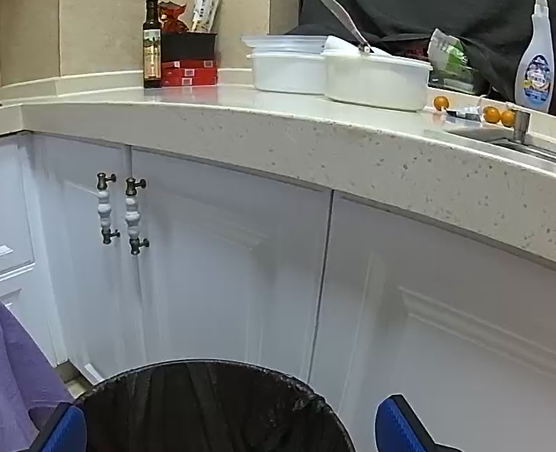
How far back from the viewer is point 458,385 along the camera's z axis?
0.366 m

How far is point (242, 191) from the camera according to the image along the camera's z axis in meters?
0.494

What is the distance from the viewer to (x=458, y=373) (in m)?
0.365

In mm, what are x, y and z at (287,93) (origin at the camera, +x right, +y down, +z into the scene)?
(22, -251, 804)

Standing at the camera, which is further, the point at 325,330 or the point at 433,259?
the point at 325,330

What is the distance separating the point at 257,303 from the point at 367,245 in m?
0.178

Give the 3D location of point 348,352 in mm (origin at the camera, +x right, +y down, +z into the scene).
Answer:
(77, 132, 449)

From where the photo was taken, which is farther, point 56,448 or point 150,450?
point 150,450

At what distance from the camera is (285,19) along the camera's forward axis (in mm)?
1093

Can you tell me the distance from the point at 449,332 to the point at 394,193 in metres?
0.135

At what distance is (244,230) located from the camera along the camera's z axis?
1.668 ft

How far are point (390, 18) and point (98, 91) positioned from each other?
2.314ft

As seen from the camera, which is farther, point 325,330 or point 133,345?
point 133,345

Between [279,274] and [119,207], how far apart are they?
0.309 metres

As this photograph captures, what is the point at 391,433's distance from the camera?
0.104 metres

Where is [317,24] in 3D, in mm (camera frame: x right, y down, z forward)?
(110, -511, 1027)

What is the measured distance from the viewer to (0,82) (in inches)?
47.17

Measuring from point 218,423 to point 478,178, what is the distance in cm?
34.8

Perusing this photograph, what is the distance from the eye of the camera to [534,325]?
30.8cm

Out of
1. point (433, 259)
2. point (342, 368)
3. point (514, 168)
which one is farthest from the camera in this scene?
point (342, 368)

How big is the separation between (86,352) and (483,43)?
113.0cm

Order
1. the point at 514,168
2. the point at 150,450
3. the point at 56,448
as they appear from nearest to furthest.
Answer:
the point at 56,448 < the point at 514,168 < the point at 150,450

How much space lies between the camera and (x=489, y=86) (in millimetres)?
804
